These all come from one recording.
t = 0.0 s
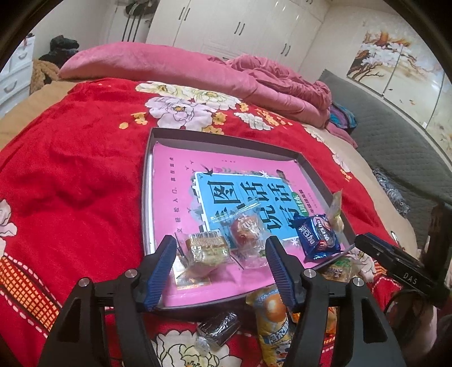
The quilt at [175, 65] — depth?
roughly 45.6cm

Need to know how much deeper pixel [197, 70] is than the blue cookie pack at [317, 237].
roughly 29.6cm

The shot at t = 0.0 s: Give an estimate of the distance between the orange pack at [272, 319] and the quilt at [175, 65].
roughly 66.8cm

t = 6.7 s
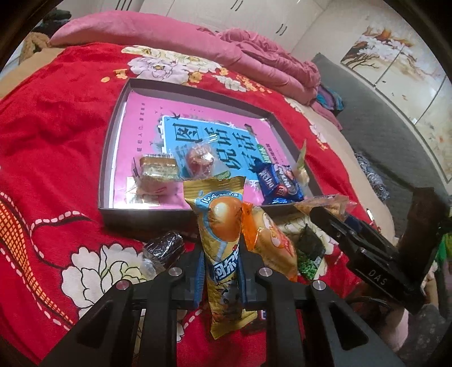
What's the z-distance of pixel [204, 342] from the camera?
roughly 10.3cm

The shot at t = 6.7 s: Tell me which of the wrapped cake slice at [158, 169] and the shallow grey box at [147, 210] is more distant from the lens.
the wrapped cake slice

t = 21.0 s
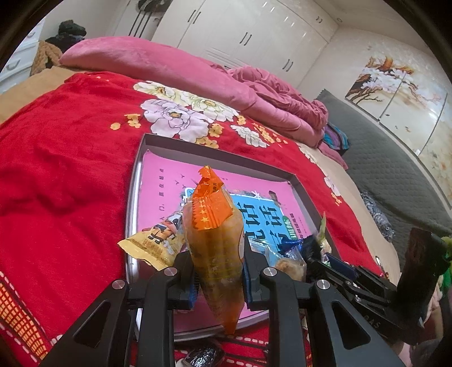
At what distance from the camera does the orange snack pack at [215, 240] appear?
roughly 7.2cm

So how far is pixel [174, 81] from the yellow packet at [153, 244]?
roughly 52.0cm

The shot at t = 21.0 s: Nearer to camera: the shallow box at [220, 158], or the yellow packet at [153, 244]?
the yellow packet

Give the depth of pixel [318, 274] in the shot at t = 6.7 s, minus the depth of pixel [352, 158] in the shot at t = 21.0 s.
-110.6cm

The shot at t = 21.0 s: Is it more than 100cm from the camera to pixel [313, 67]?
yep

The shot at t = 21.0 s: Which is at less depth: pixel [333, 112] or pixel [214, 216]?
pixel [214, 216]

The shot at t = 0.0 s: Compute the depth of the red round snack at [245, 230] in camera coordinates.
roughly 16.4cm

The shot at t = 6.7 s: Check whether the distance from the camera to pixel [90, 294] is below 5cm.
nope

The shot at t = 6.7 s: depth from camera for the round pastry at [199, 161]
roughly 17.3cm

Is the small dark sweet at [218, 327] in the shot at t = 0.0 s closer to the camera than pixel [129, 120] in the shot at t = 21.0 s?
yep

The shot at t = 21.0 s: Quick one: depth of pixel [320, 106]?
roughly 89.5cm

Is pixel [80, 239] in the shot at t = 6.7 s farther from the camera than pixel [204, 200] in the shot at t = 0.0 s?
nope

